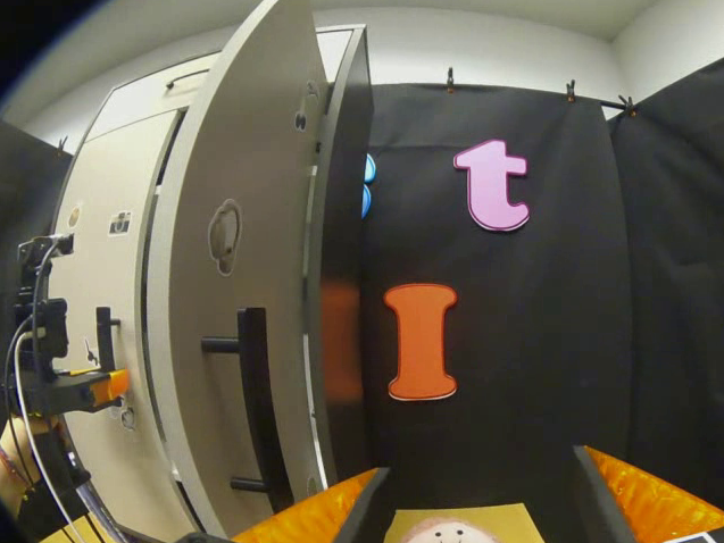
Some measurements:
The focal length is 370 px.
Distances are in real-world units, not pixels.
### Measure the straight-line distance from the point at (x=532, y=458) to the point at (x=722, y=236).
roughly 768 mm

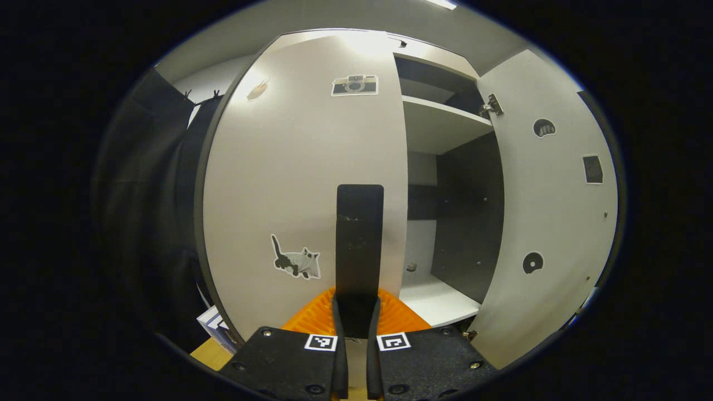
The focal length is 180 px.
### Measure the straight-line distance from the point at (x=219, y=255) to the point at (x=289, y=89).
roughly 224 mm

